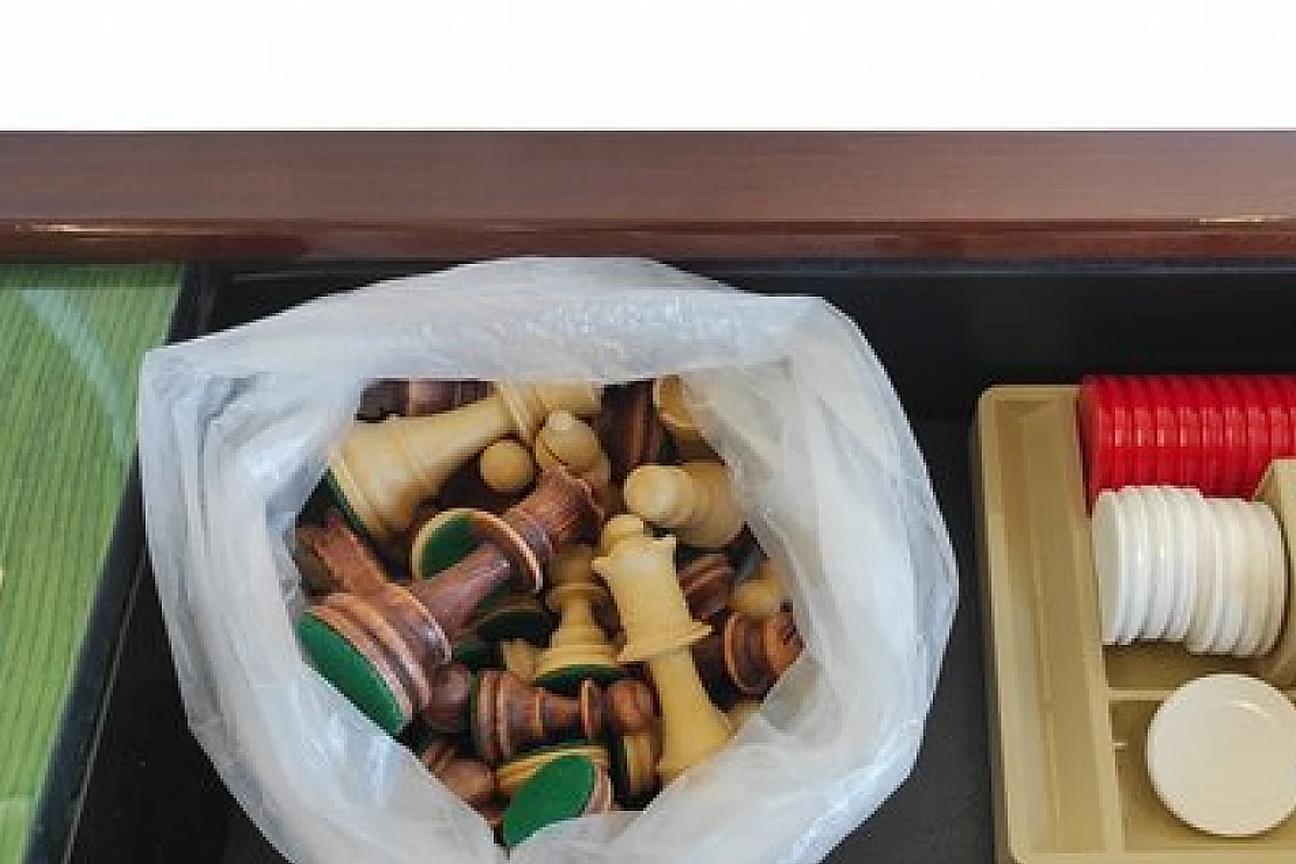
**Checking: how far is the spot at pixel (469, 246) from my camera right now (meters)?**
Roughly 0.515 meters.

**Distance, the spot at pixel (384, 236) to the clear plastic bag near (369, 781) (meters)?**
Roughly 0.112 meters in a straight line.

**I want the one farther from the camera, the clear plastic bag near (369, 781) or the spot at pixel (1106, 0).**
The spot at pixel (1106, 0) is farther.

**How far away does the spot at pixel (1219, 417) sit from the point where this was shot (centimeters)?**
53.3 centimeters.

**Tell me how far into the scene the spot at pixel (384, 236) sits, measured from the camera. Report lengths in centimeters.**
Maybe 51.4 centimeters.

